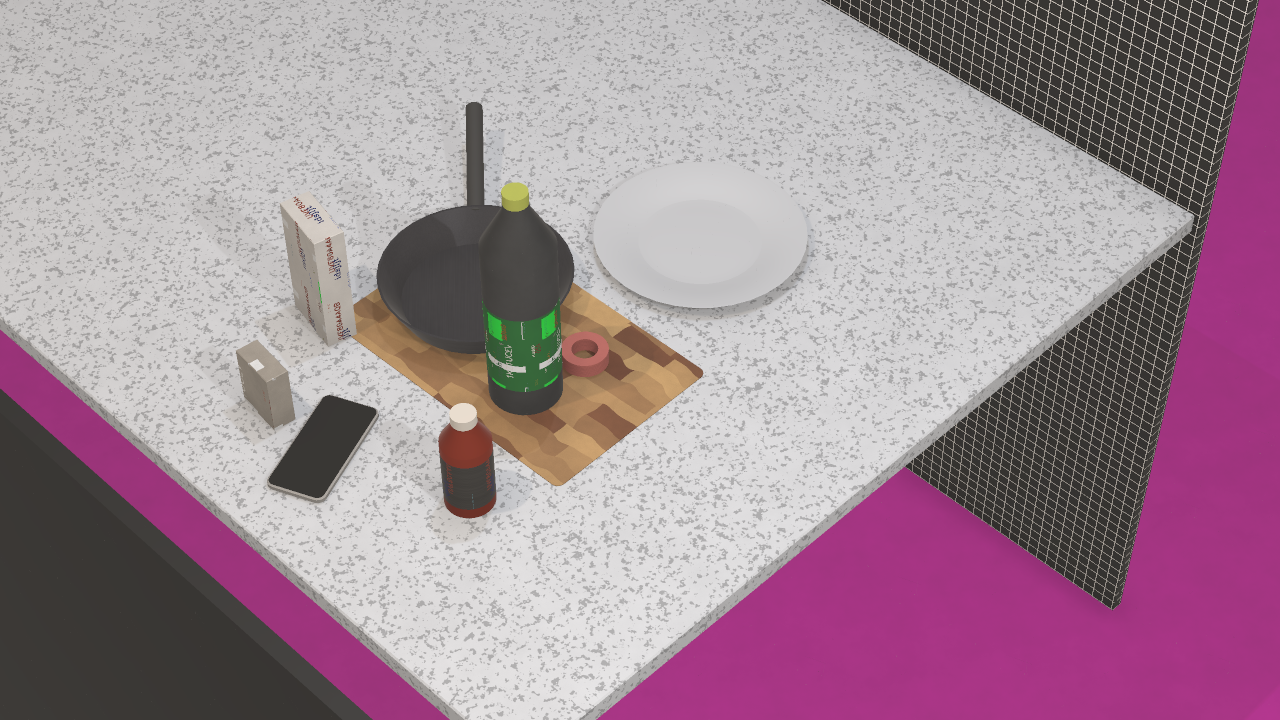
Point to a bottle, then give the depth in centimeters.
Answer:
[467, 464], 258.3 centimeters

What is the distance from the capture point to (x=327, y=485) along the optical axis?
8.767 ft

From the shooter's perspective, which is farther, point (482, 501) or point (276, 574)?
point (276, 574)

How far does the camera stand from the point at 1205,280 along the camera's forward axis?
4.060m

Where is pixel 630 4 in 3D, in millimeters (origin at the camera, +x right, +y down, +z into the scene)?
(-13, -497, 3299)

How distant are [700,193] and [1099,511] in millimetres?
861

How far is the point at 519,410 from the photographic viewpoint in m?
2.750

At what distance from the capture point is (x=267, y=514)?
265.4 cm

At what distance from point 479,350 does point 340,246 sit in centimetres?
21.0

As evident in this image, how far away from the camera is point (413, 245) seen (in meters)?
2.920

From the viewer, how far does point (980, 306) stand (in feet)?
9.448

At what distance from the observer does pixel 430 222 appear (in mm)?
2931

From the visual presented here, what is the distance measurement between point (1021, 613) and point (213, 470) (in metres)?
1.392

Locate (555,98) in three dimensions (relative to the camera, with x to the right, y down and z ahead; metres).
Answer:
(-0.113, -0.350, 3.158)

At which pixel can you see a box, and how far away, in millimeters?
(265, 384), 2688 millimeters

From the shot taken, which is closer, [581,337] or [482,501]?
[482,501]

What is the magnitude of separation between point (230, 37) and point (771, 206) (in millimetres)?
816

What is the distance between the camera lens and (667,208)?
9.839ft

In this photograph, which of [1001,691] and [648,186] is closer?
[648,186]
